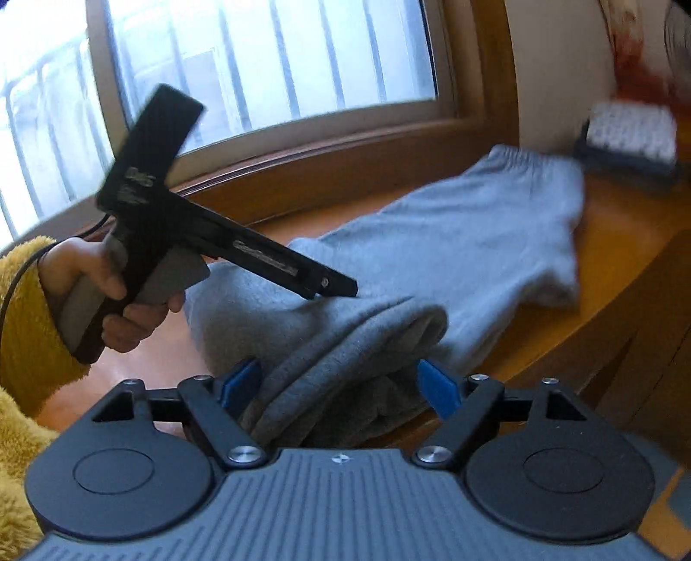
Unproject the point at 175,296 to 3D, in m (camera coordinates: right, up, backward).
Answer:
(-0.111, -0.004, -0.200)

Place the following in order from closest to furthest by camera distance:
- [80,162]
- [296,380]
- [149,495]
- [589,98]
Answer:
[149,495]
[296,380]
[80,162]
[589,98]

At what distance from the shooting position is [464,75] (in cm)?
57.1

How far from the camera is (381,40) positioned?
0.562 m

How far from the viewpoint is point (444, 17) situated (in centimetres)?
50.4

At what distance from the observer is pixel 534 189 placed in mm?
414

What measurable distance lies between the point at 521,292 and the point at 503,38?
24.99 inches

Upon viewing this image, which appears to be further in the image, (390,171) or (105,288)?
(390,171)

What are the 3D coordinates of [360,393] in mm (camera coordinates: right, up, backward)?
(11, -61, -186)

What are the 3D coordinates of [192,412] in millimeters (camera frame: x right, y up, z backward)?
(-37, -31, -72)

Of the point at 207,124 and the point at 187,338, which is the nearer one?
the point at 187,338

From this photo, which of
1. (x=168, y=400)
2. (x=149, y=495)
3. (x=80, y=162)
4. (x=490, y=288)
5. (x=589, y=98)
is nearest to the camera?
(x=149, y=495)

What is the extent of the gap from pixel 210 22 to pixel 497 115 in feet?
2.077

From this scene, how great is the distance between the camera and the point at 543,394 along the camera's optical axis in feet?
0.251

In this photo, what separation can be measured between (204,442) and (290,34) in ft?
2.350

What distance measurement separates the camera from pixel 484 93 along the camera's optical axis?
0.558 m

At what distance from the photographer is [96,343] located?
0.183 m

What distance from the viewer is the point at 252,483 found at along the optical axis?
5.0cm

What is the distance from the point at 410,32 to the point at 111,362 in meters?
0.822

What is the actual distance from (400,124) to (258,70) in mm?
326

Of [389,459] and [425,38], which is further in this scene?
[425,38]

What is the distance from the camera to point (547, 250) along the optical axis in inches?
11.41

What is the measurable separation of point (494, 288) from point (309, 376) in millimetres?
186
